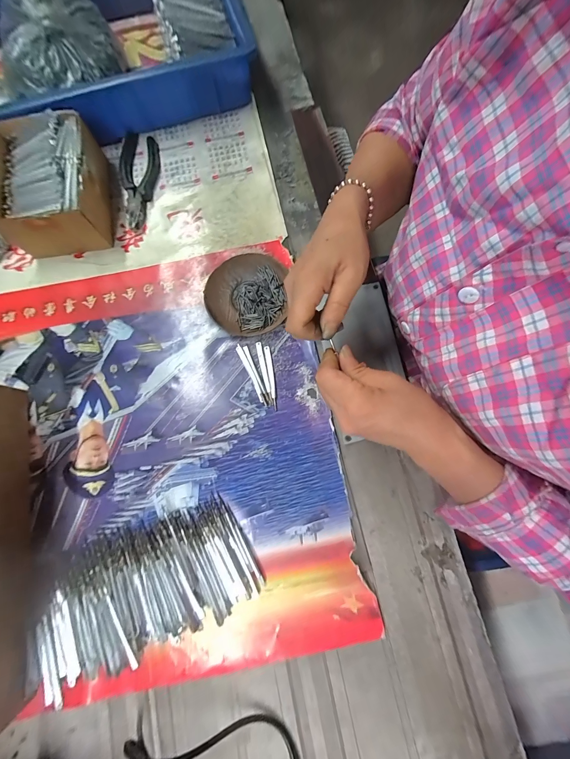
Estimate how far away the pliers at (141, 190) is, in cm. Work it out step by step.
Opposite edges: (138, 134), (138, 232)
Physical size parallel to the image plane ≈ 15.1 cm
Size in pixels = 232 − 134 = 98 px
Focal length ≈ 290 px
Distance = focal length × physical size ÷ size in pixels = 290 × 15.1 ÷ 98 = 44.7 cm
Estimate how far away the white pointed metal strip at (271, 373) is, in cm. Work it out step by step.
Opposite edges: (266, 345), (275, 408)
Physical size parallel to the image plane ≈ 8.3 cm
Size in pixels = √((275 − 266)² + (408 − 345)²) = 64 px
Distance = focal length × physical size ÷ size in pixels = 290 × 8.3 ÷ 64 = 37.6 cm
